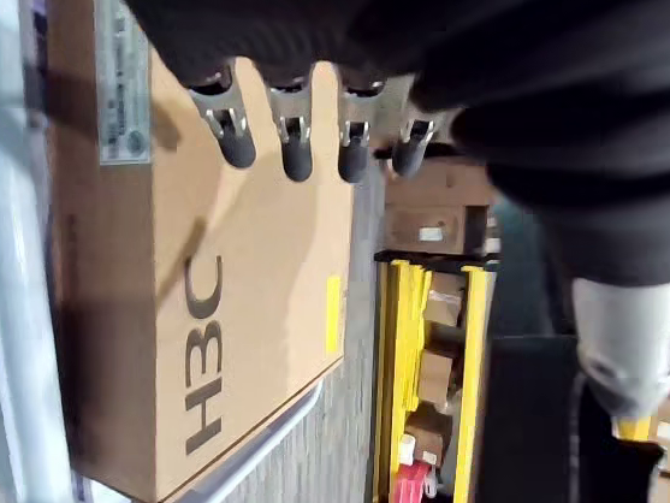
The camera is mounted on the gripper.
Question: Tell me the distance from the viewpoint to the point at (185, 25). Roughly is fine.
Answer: 7 centimetres.

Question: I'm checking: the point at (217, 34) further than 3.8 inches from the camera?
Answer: No.

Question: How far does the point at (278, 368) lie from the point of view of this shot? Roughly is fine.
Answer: 35 centimetres.

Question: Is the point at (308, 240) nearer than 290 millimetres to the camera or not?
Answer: No.

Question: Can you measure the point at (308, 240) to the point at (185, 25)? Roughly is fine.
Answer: 30 centimetres.

